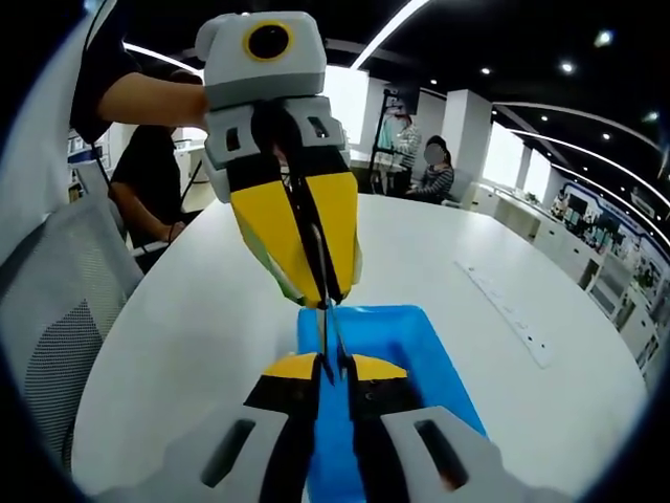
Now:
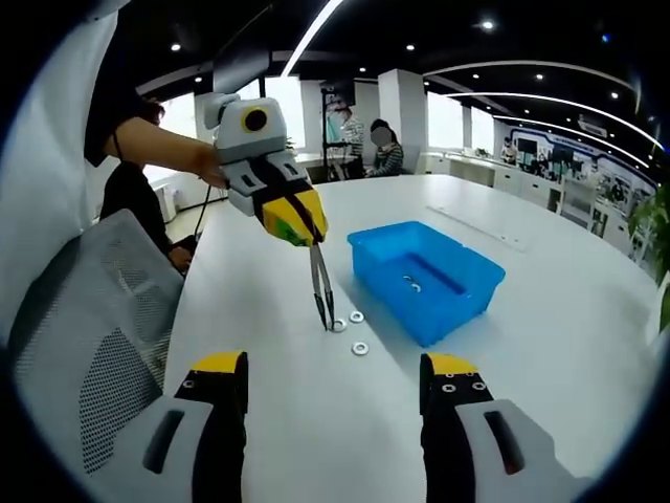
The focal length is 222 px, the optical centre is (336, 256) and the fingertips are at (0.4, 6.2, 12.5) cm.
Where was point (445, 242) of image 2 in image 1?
[436, 351]
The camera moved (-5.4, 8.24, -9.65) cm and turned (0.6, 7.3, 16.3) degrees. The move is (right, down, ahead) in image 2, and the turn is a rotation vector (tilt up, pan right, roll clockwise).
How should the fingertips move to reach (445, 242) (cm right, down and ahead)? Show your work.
In image 1: (436, 351)
Lens distortion: too large to triangulate
Depth by eye ≈ 26.7 cm
Right of the camera ≈ 14.4 cm
Down from the camera ≈ -1.8 cm
Offset = (right, down, depth) − fingertips = (14.4, -1.8, 26.7) − (0.4, 6.2, 12.5) = (14.0, -8.0, 14.2) cm
Between the fingers? no
